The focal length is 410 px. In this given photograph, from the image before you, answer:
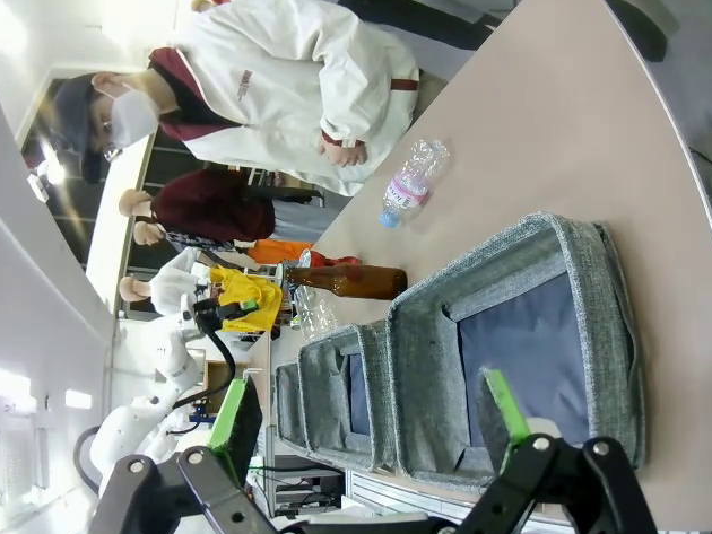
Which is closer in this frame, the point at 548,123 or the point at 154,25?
the point at 548,123

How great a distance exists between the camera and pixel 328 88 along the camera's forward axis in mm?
714

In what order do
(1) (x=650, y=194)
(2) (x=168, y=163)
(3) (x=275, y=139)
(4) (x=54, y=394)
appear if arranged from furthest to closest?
(2) (x=168, y=163) > (4) (x=54, y=394) > (3) (x=275, y=139) > (1) (x=650, y=194)

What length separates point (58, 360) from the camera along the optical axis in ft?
10.312

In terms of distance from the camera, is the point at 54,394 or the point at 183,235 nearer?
the point at 183,235

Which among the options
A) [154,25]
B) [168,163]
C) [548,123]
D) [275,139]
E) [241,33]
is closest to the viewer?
[548,123]

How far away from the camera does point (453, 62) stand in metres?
2.114

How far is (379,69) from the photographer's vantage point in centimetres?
71.2

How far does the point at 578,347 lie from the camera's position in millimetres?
330

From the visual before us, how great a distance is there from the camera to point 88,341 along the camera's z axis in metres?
4.218

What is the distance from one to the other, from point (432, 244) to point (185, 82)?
0.593 meters

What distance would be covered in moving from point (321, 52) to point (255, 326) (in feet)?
7.027

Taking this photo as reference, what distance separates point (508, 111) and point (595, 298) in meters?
0.286

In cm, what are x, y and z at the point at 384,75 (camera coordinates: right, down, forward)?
(5.5, -37.0, 72.5)

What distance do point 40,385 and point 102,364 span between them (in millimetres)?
2378

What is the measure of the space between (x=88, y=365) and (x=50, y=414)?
58.99 inches

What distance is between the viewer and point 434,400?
1.660ft

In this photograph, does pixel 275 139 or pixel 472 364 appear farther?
pixel 275 139

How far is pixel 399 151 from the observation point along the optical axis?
2.358ft

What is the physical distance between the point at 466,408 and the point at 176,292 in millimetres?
2457

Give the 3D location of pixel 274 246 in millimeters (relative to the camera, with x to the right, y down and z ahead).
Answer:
(-579, -145, 2846)

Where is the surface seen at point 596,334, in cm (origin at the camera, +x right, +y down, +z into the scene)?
(16.7, 4.6, 24.8)

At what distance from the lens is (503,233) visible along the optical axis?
32.6 centimetres
